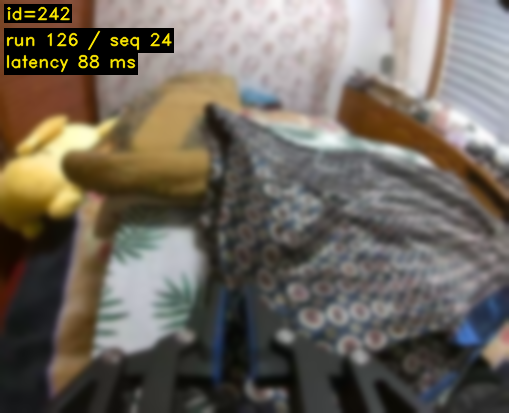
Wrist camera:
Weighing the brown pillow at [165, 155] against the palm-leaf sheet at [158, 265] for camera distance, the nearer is the palm-leaf sheet.
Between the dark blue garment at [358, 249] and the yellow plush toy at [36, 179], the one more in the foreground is the dark blue garment.
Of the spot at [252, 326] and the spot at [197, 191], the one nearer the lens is the spot at [252, 326].
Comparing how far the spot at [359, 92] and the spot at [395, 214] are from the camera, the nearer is the spot at [395, 214].
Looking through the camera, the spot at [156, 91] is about 32.5cm away.
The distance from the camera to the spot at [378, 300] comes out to 16.6cm.
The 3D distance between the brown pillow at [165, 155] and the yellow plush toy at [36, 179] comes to 39.9cm.
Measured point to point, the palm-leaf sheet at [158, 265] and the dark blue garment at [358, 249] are 17.8cm apart.
